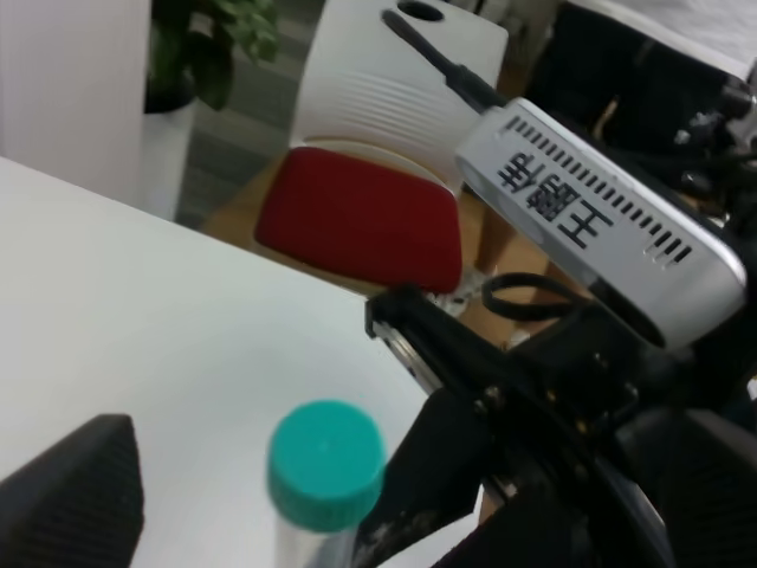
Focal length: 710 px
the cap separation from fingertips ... 0.5 inches
